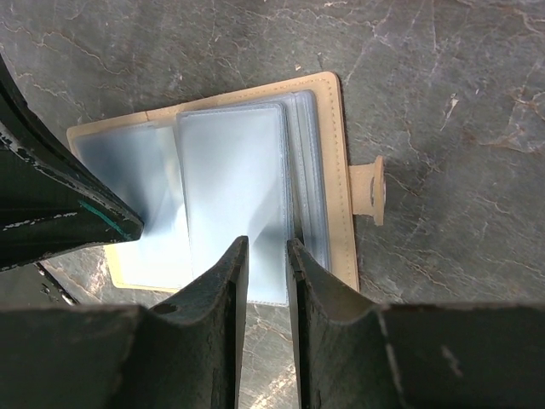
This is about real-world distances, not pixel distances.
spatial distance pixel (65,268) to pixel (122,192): 0.09 m
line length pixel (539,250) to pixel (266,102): 0.12 m
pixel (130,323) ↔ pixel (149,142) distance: 0.16 m
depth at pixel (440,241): 0.14 m
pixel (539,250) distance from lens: 0.13 m
